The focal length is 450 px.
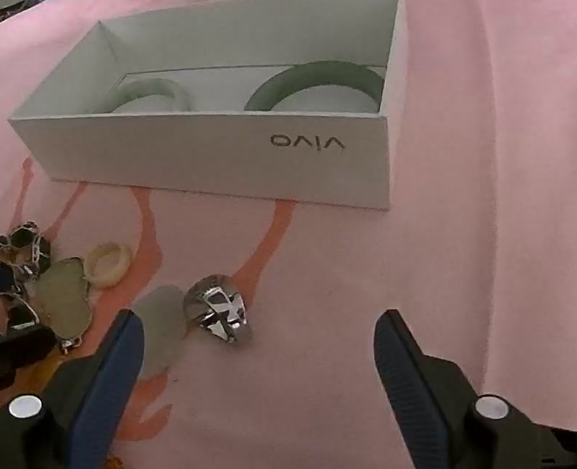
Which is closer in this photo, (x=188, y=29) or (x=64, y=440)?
(x=64, y=440)

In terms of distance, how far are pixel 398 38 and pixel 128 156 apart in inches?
4.96

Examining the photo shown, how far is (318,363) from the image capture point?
0.14 meters

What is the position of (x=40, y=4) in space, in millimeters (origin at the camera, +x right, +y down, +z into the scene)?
(-239, -222, 346)

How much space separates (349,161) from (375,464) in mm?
99

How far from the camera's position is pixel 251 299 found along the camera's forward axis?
16.0 centimetres

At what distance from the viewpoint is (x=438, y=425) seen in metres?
0.07

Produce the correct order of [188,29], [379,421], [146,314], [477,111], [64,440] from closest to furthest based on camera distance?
[64,440] < [379,421] < [146,314] < [477,111] < [188,29]

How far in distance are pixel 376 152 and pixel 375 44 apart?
3.54 inches

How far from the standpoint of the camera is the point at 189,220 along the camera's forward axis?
7.43 inches

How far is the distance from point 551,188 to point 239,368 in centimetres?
13.6

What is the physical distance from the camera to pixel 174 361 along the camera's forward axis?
151 millimetres

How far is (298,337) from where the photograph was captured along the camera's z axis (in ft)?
0.49

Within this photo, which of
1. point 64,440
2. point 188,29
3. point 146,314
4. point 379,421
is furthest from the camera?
point 188,29

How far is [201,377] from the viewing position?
14.6cm

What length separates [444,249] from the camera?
15.4 cm

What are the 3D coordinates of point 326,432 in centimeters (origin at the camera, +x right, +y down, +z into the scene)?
(1.2, 6.0, 12.7)

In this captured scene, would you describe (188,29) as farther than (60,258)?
Yes

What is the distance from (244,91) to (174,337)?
136 mm

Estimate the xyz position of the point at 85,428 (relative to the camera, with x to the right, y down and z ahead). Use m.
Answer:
(-0.038, 0.037, 0.073)

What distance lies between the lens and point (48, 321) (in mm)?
171

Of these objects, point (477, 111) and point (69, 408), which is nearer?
point (69, 408)

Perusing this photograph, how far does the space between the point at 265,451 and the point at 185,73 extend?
0.700 ft
